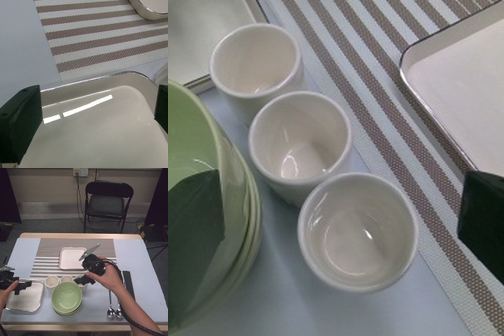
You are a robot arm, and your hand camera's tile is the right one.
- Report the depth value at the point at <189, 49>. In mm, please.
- 291mm
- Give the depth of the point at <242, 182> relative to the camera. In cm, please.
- 14.5cm
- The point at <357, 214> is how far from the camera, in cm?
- 22.2cm
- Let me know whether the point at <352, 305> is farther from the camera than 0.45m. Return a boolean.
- False
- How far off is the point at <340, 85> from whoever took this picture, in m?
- 0.271m
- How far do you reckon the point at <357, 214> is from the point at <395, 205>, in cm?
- 5.4cm
